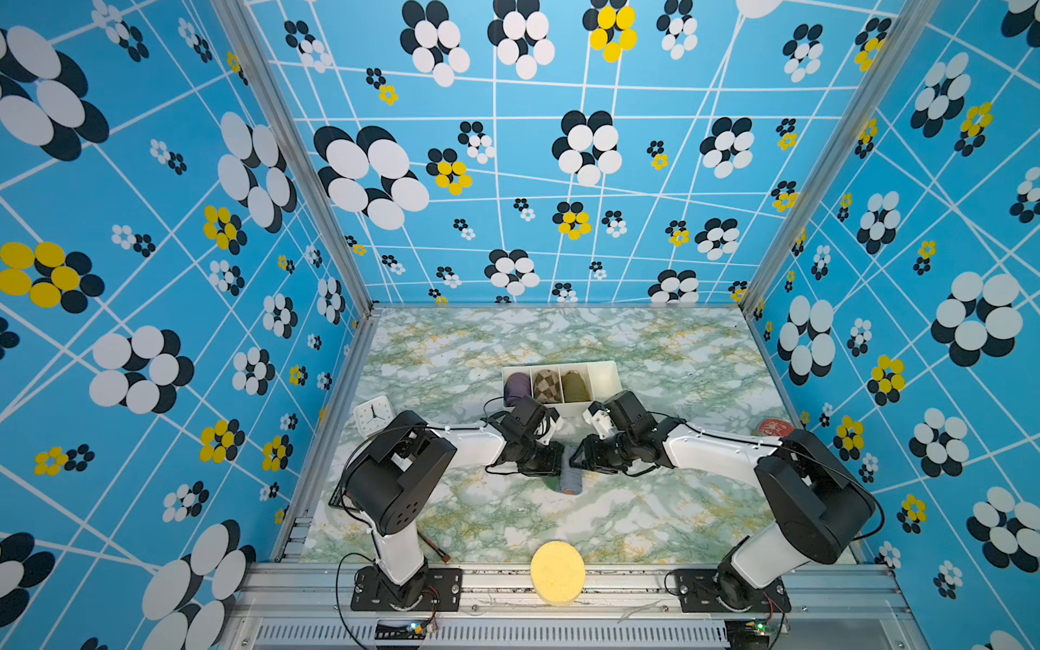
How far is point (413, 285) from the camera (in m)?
1.213
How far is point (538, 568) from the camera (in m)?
0.750
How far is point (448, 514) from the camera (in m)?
0.846
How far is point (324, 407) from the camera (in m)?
1.046
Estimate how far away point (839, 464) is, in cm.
48.0
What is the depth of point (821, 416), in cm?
95.2
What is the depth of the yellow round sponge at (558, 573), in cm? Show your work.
Endpoints: (531, 573), (585, 573)
True span ≈ 10.2 cm
Span in the image = 585 - 531 = 54 px
Focal length ≈ 400 px
Distance = focal length * true span / span in the image = 400 * 10.2 / 54 = 75.6 cm
